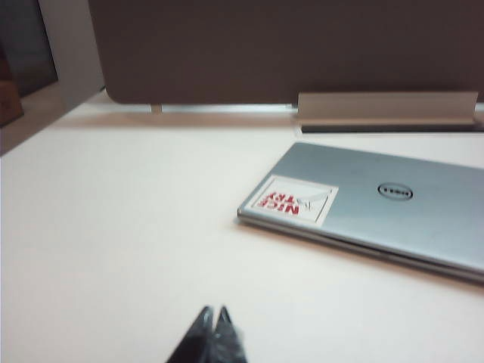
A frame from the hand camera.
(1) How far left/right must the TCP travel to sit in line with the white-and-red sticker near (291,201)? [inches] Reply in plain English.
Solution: Centering the tool tip on the white-and-red sticker near (291,201) calls for a sideways translation of 2.3 inches to the right.
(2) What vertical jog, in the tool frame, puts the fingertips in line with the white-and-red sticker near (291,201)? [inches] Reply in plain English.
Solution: The gripper's vertical error to the white-and-red sticker near (291,201), expressed in its own frame, is 5.5 inches down.
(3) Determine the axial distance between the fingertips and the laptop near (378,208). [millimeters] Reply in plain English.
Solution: Depth-wise, along the approach, the laptop near (378,208) lies in front of the fingers by 269 millimeters.
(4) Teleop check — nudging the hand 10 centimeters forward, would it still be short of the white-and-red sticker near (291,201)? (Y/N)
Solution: Y
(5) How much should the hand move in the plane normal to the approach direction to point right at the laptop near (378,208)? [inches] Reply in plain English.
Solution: The alignment correction needed for the laptop near (378,208) in the gripper frame is 6.2 inches to the right and 5.5 inches down.
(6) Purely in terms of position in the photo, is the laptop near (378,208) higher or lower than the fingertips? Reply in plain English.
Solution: The laptop near (378,208) is higher in the photo.
